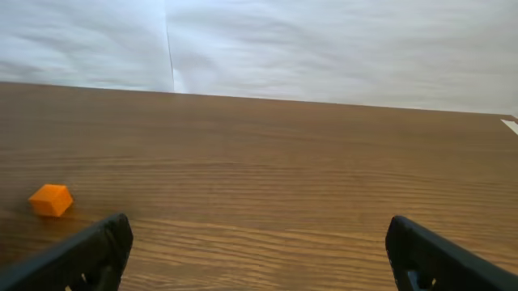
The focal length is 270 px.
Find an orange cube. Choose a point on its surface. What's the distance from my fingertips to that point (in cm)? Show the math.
Where the fingertips would meet: pixel (258, 229), depth ≈ 9.9 cm
Orange cube: pixel (51, 200), depth ≈ 30.5 cm
Ahead = object depth - fingertip depth = 30.5 - 9.9 = 20.6 cm
Right of the fingertips ≈ -24.0 cm
Down from the fingertips ≈ 3.1 cm
Total distance = √(ahead² + right² + down²) = √(20.6² + (-24.0)² + 3.1²) = 31.8 cm
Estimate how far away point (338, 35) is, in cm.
54.0
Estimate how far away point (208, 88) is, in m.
0.624
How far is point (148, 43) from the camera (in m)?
0.578
